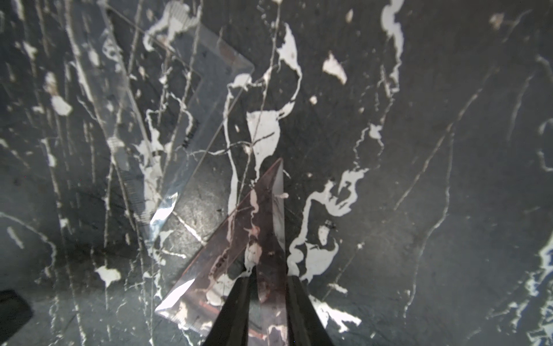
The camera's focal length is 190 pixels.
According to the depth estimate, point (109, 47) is 72 mm from the camera.
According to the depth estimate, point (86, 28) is 71 mm from the camera.
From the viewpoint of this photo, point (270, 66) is 75 mm away.
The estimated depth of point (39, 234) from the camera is 90 mm.
